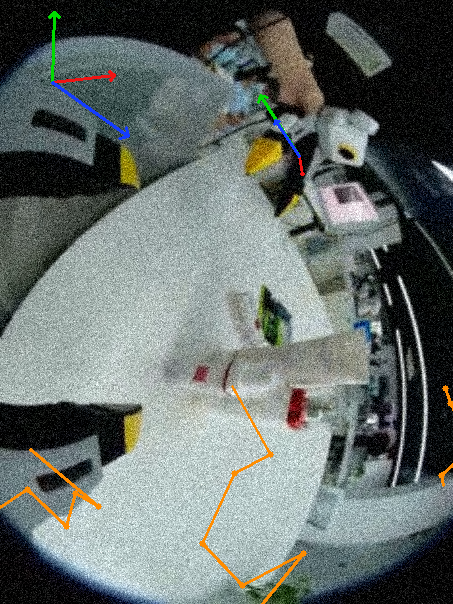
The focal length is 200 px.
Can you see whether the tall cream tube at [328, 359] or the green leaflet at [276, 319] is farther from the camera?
the green leaflet
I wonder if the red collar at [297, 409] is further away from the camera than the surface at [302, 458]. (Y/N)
N
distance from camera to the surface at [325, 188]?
792 millimeters
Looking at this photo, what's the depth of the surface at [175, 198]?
268 millimeters
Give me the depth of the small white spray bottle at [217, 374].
160 millimeters
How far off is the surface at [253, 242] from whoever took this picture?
432 millimeters
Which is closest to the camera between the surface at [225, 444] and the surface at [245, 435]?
the surface at [225, 444]
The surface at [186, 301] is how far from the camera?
248 millimeters
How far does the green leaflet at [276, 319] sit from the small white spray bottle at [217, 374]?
288 millimeters
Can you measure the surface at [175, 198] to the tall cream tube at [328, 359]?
291 millimeters
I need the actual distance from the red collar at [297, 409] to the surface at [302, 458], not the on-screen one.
511 millimeters
